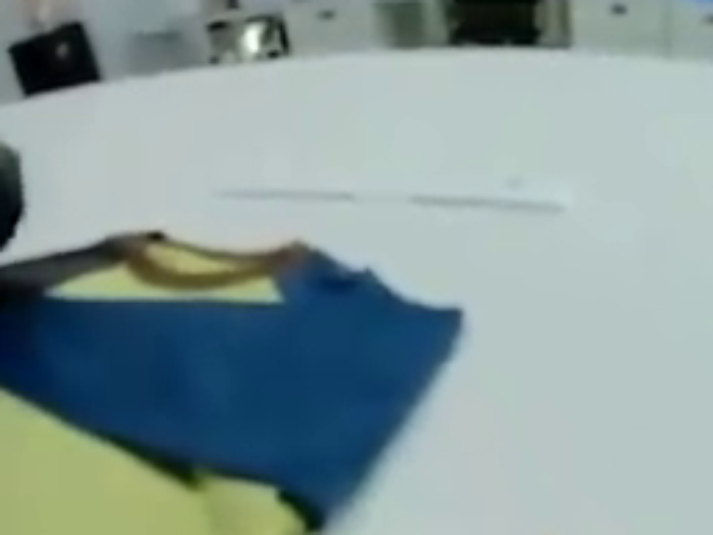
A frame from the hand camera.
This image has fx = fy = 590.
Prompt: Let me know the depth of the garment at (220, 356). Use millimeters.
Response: 286

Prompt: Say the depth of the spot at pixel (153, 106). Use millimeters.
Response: 873

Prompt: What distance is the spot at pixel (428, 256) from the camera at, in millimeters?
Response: 373

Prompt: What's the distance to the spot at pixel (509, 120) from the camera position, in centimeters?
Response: 59.4

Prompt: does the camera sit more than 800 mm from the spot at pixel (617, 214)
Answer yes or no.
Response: no

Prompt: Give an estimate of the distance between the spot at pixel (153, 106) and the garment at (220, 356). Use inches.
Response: 27.9

